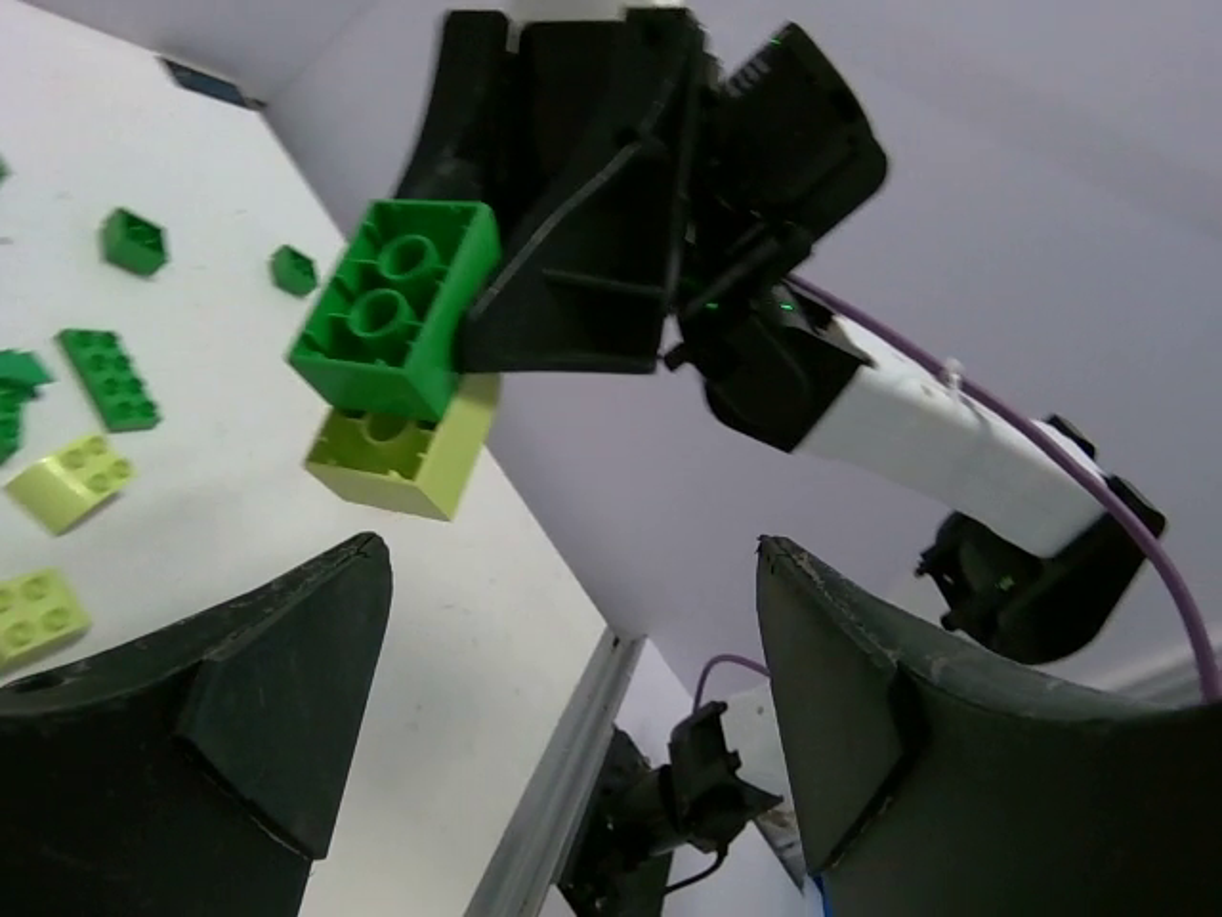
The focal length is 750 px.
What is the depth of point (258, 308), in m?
0.600
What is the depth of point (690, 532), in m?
0.854
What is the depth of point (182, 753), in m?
0.077
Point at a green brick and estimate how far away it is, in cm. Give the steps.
Location: (375, 342)
Edge pixels: (359, 410), (429, 201)
Apparent size = sqrt((429 - 359)^2 + (410 - 201)^2) = 220 px
Actual size: about 5.2 cm
Depth = focal length * actual size / apparent size = 750 * 5.2 / 220 = 17.7 cm
